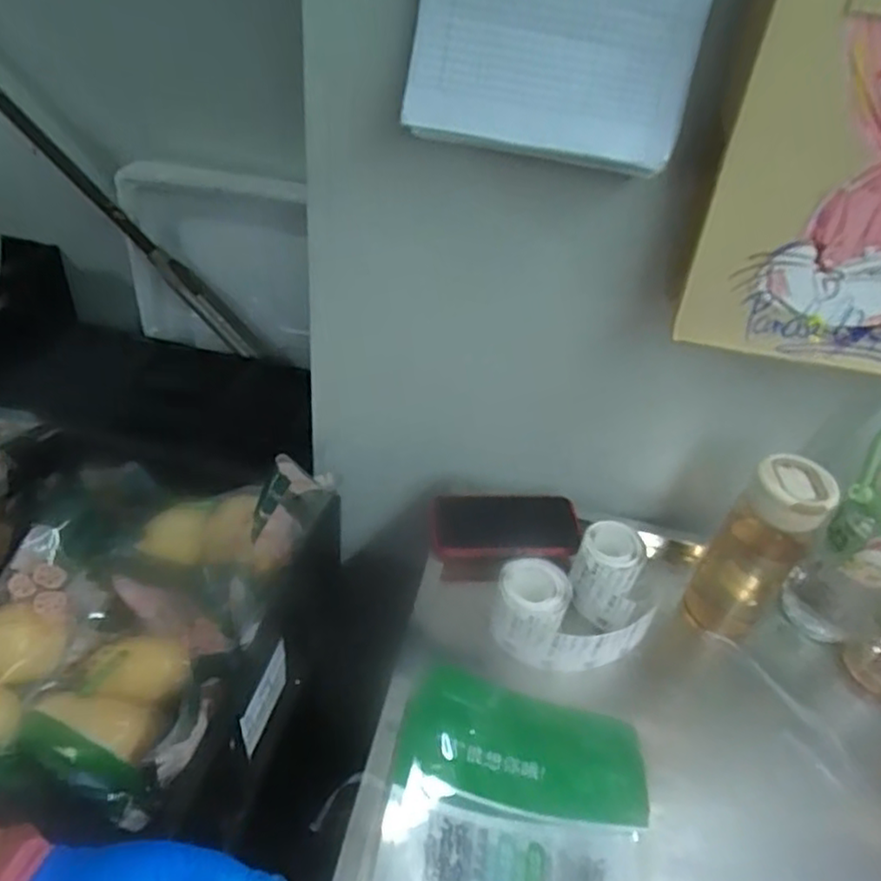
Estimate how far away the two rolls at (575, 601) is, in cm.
68.9
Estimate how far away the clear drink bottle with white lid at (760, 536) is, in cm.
68.2
